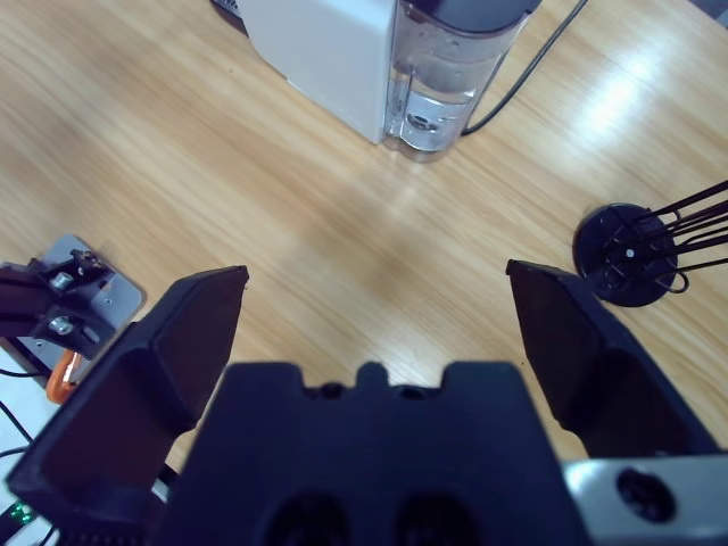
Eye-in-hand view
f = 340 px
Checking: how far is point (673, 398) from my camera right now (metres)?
0.063 m
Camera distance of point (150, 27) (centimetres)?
37.9 cm
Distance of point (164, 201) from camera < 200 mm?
no
